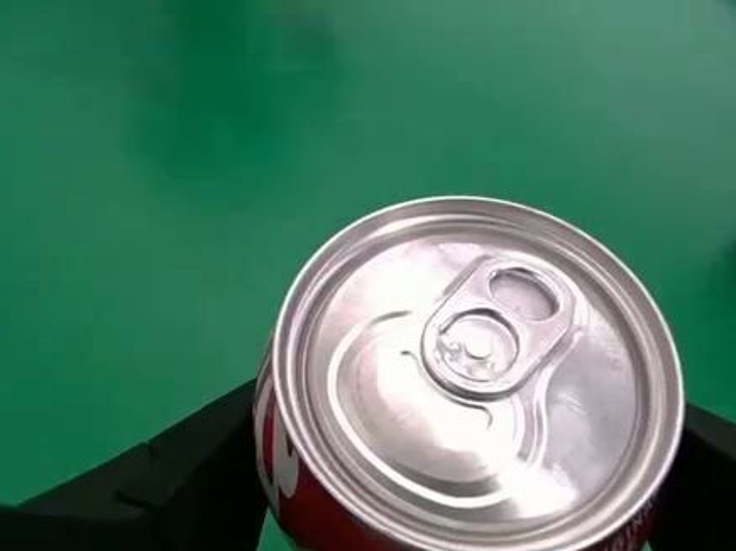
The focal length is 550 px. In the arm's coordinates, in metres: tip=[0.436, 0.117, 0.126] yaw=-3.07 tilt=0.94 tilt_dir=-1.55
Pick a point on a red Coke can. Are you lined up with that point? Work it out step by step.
Red Coke can: at (476, 362)
Where the gripper would land, going straight down: (451, 401)
Error right in the image ≈ -0.002 m
Error up in the image ≈ -0.008 m (measured parallel to the ground, though from here the point appears above the landing spot)
Image right, in the arm's axes = (cos(yaw), sin(yaw)) = (cos(-3.07), sin(-3.07)) = (-0.997, -0.072)
Image up, in the arm's axes = (-sin(yaw), cos(yaw)) = (0.072, -0.997)
Move = error right × image right + error up × image up = -0.002 × (-0.997, -0.072) + (-0.008) × (0.072, -0.997) = (0.001, 0.008) m
Target = tip + move = (0.436, 0.117) + (0.001, 0.008) = (0.437, 0.125) m
Distance to move = √(0.001² + 0.008²) = 0.008 m
Lined up (within 0.02 m)? 0.008 < 0.02, so yes
